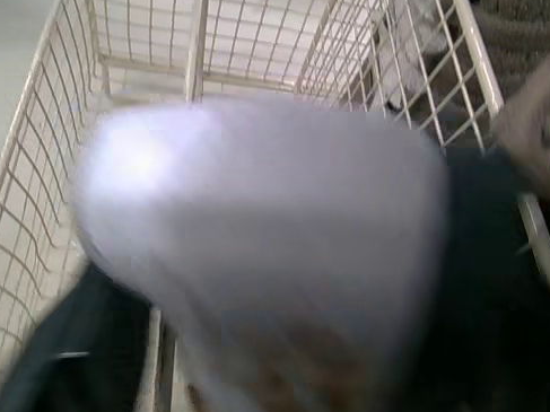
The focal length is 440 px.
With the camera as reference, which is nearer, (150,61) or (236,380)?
(236,380)

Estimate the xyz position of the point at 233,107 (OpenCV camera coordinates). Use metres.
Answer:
(-0.007, -0.015, 0.068)

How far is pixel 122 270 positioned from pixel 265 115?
3.2 cm

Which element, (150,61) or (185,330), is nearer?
(185,330)

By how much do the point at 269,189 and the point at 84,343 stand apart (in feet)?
0.11

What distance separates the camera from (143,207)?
0.06 metres

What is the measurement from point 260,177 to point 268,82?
0.28 meters

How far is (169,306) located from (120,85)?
26.7 cm

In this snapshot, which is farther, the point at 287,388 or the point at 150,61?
the point at 150,61

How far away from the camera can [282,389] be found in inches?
2.70

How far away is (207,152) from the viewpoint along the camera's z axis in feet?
0.21

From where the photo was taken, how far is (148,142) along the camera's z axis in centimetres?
6.4

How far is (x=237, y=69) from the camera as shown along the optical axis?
0.33m

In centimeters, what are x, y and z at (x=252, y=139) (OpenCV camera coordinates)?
(-0.3, -1.0, 6.5)

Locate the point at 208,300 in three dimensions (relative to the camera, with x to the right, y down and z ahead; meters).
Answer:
(-0.010, 0.013, 0.062)

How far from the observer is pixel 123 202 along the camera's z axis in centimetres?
6.1

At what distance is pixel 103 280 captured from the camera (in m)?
0.07

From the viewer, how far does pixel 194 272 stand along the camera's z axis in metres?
0.06

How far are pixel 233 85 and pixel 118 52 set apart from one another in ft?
0.28

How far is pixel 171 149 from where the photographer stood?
0.206ft
